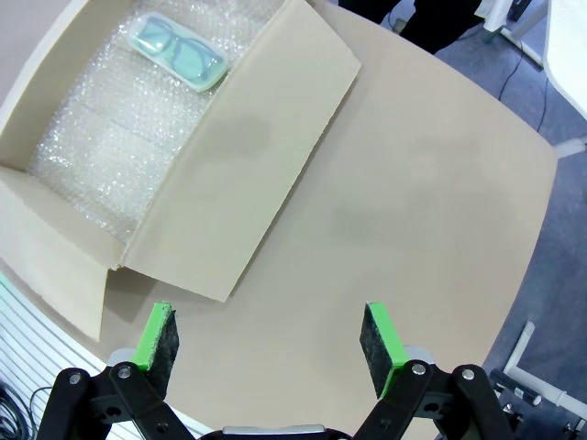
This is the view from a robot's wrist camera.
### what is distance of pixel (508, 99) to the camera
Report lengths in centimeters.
131.8cm

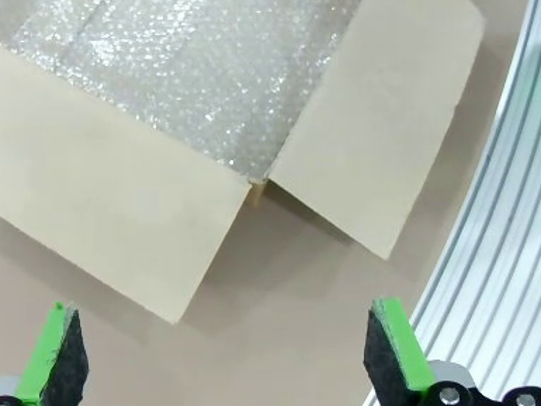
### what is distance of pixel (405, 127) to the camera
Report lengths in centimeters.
38.2cm

